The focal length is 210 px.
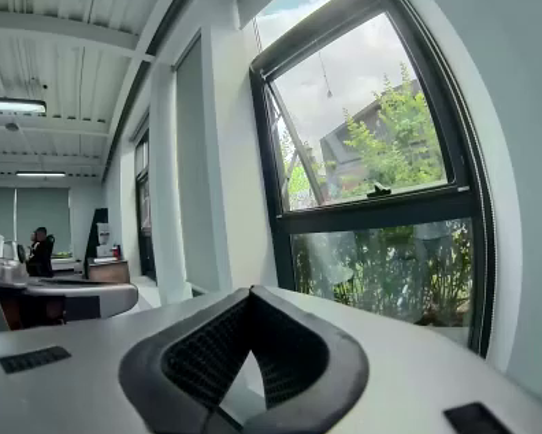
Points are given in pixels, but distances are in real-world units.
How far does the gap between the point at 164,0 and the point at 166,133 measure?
1.018 meters

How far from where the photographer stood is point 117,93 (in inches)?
75.34

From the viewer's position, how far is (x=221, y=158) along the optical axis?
2.431 feet

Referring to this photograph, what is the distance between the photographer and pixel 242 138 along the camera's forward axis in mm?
841

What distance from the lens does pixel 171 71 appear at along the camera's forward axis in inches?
55.94

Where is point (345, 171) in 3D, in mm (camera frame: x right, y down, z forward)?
(299, -174, 793)

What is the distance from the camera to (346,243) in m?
0.850

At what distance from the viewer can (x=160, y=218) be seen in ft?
4.493

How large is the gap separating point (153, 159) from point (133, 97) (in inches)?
54.52

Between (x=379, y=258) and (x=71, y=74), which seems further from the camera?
(x=71, y=74)

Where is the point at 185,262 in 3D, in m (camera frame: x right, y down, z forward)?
(-0.632, 0.350, 1.477)

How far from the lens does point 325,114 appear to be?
0.816 metres

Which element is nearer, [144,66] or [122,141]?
[144,66]

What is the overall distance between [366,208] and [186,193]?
1.154 m

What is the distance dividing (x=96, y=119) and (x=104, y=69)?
3.955ft

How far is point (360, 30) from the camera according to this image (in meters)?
0.626

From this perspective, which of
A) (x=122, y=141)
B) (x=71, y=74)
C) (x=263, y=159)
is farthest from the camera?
(x=122, y=141)

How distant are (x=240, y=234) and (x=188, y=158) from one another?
84.6 cm

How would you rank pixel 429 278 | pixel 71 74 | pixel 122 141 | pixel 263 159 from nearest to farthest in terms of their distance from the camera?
pixel 429 278, pixel 263 159, pixel 71 74, pixel 122 141

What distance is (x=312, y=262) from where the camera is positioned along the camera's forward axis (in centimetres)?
97.3

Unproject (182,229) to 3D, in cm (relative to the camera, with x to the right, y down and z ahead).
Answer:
(-65.6, 10.3, 147.3)

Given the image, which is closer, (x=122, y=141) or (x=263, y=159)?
(x=263, y=159)

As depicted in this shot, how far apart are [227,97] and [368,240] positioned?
83.1 cm
